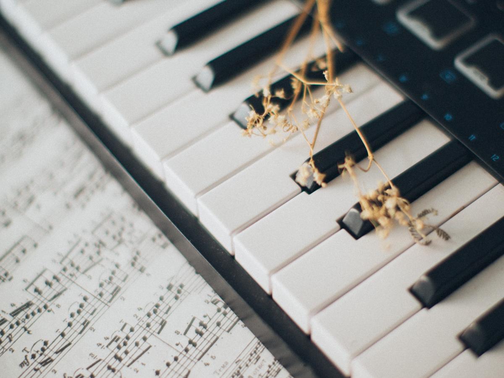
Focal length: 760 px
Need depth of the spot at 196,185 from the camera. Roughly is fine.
Approximately 0.28 metres.
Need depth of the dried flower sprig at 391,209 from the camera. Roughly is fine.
Approximately 0.25 metres.
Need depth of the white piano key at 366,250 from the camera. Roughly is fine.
Approximately 0.26 metres.
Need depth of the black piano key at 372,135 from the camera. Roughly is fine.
Approximately 0.28 metres.
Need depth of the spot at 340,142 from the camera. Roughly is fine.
Approximately 0.28 metres.
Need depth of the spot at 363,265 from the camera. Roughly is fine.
Approximately 0.25 metres.
